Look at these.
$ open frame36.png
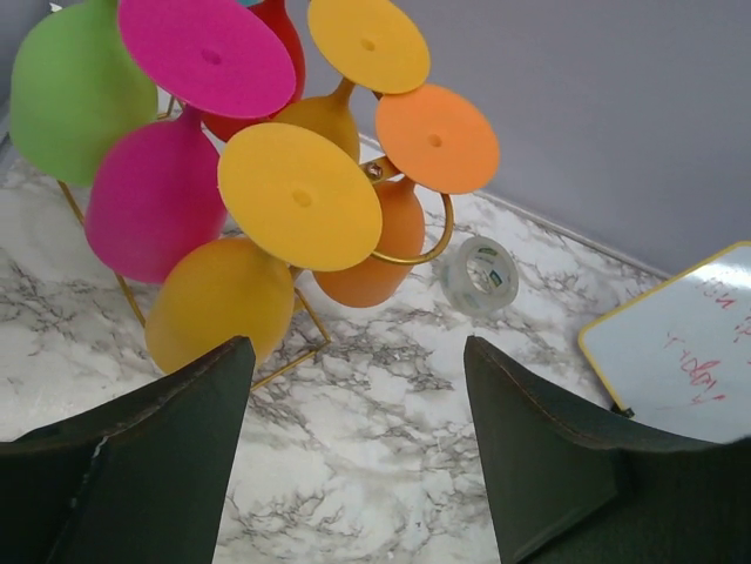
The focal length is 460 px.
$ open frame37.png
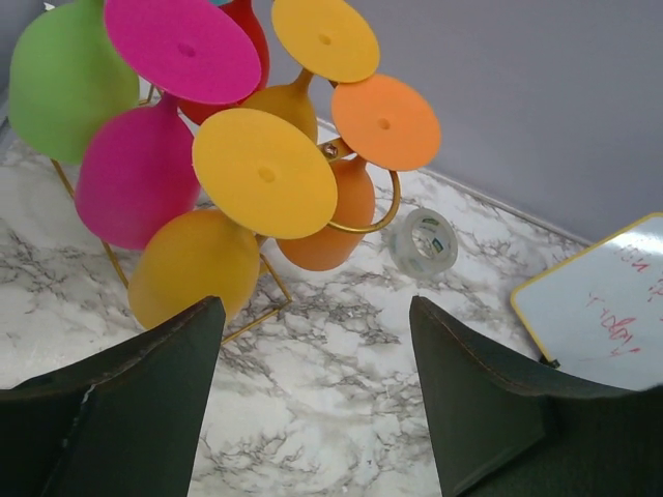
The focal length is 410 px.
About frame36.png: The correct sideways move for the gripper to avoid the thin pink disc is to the right.
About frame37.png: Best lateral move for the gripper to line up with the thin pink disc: left.
